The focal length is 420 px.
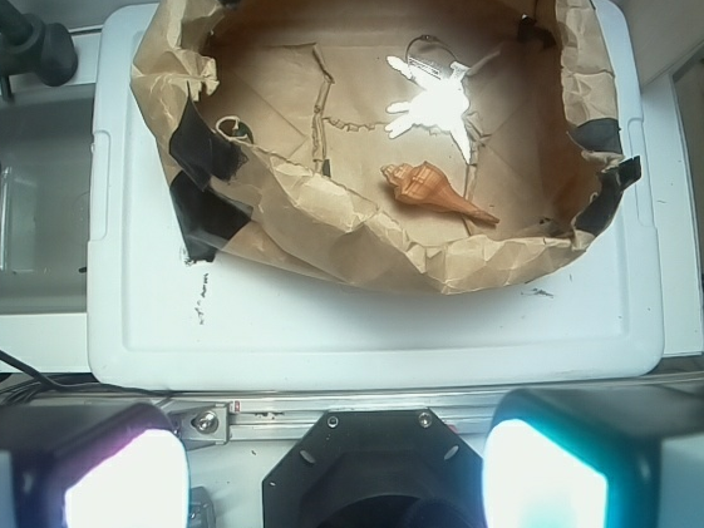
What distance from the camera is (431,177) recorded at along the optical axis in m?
0.28

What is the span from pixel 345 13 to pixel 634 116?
22.8 cm

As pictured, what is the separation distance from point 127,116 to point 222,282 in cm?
14.8

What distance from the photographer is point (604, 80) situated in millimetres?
206

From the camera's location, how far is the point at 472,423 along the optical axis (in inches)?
11.09

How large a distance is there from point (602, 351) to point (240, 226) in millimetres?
260

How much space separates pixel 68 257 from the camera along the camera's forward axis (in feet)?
1.03

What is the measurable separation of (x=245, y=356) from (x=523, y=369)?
193mm

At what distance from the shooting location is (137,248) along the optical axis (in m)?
0.29

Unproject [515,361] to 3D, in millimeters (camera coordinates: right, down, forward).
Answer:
(112, 67, 286)

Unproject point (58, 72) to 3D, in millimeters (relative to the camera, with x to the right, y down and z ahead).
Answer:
(-233, -155, 304)

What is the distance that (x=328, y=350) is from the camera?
284mm

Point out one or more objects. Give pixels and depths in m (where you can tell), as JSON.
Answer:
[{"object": "grey tub", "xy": [11, 226], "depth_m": 0.318}, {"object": "white lid", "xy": [355, 331], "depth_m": 0.285}, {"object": "plastic pickle", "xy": [236, 128]}]

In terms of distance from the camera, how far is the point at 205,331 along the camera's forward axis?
0.931 ft

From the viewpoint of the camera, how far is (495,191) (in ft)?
0.98
